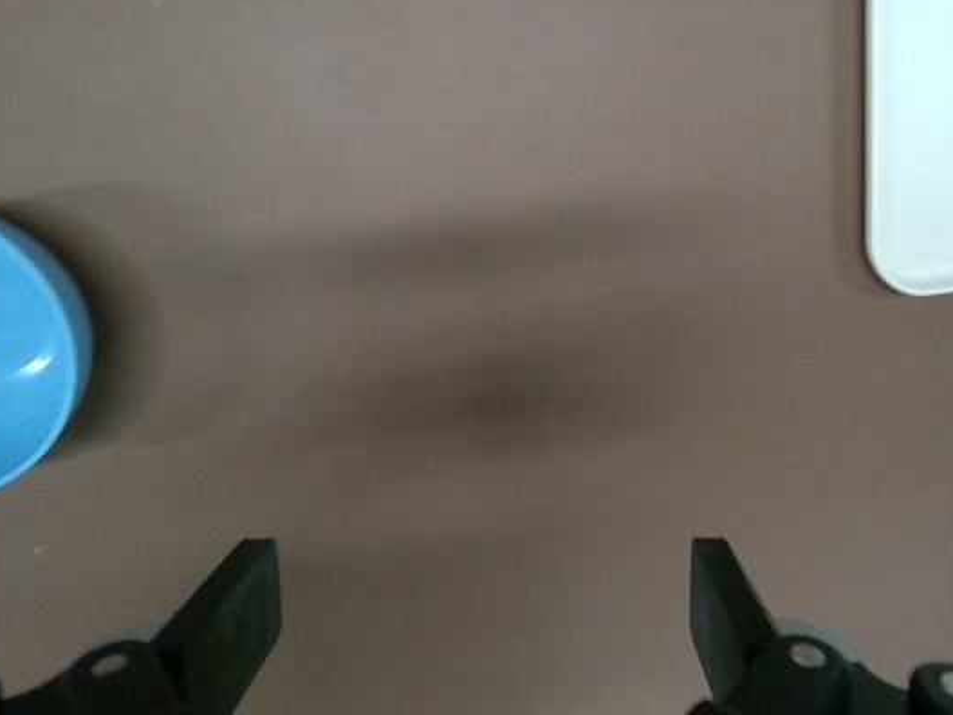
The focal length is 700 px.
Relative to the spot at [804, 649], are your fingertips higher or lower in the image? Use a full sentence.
The fingertips are higher in the image.
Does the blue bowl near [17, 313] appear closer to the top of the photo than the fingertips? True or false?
True.
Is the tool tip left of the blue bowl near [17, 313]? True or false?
False
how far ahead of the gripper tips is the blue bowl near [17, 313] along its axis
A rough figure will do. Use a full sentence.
Looking down the gripper's axis, the fingertips are behind the blue bowl near [17, 313] by 7 in.
